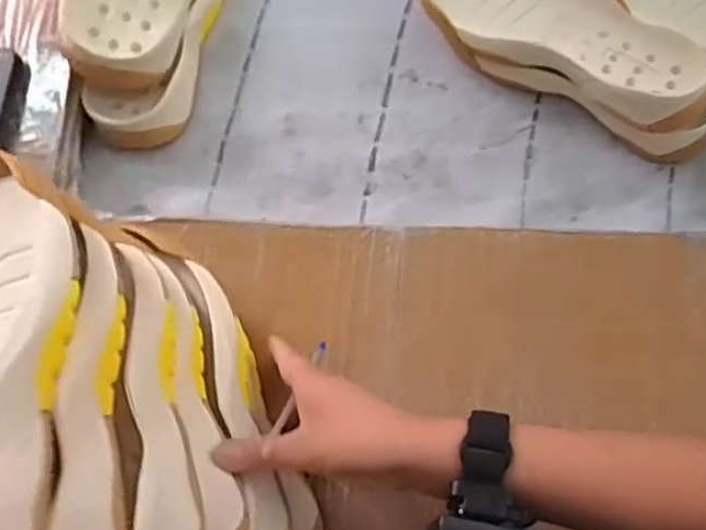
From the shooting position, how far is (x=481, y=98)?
22.62 inches

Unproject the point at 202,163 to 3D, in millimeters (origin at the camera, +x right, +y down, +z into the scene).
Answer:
(-116, -81, 600)

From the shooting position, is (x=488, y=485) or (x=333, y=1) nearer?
(x=488, y=485)

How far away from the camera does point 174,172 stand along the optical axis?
1.957 feet

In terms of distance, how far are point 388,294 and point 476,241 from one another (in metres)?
0.077

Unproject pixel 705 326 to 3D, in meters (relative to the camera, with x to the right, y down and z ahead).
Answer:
(0.255, 0.044, 0.454)

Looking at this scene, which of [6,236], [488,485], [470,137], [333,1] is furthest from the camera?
[333,1]

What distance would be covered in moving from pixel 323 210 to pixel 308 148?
0.196 feet

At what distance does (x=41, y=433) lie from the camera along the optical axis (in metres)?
0.313

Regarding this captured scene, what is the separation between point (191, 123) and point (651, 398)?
1.416 feet

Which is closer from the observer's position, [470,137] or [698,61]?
[698,61]

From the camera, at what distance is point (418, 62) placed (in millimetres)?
601

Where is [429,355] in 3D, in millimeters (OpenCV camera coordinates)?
(57, 65, 481)

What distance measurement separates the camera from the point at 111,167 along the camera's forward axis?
0.594 m

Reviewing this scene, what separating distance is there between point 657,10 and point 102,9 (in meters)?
0.448

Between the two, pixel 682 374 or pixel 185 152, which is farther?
pixel 185 152

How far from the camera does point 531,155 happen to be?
55.3 cm

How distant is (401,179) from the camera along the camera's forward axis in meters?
0.569

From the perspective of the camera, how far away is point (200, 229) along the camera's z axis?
0.535m

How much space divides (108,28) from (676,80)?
0.437m

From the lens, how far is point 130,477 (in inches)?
13.22

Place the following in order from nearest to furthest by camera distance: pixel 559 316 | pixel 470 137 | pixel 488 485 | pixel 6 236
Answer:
1. pixel 488 485
2. pixel 6 236
3. pixel 559 316
4. pixel 470 137

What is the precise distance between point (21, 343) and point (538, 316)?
0.316 metres
